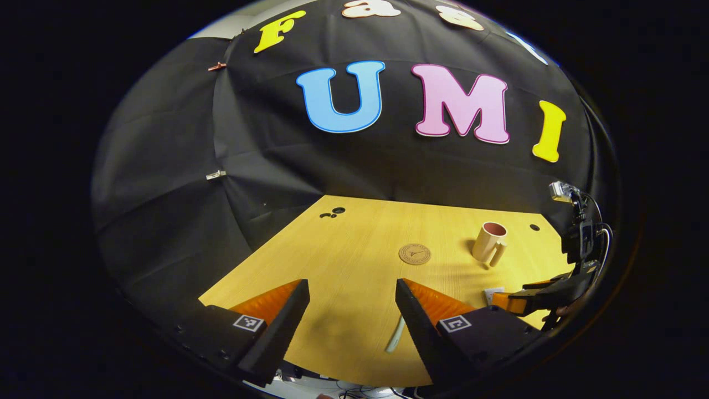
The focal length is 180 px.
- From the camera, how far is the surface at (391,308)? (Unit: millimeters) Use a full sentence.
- Along the camera's viewing axis, the surface at (391,308) is 298 mm out.
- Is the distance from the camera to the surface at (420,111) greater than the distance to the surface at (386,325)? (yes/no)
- Yes.
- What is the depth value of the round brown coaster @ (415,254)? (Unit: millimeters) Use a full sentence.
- The round brown coaster @ (415,254) lies at roughly 447 mm from the camera.
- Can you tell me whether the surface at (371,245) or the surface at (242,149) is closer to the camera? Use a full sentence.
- Checking the surface at (371,245) against the surface at (242,149), the one with less depth is the surface at (371,245).
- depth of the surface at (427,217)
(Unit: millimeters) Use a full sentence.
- The surface at (427,217) has a depth from the camera of 622 mm.
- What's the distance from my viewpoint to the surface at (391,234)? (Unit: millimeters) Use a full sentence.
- The distance from the camera to the surface at (391,234) is 546 mm.
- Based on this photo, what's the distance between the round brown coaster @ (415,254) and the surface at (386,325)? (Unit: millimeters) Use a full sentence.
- A straight line from the round brown coaster @ (415,254) to the surface at (386,325) would be 238 mm long.
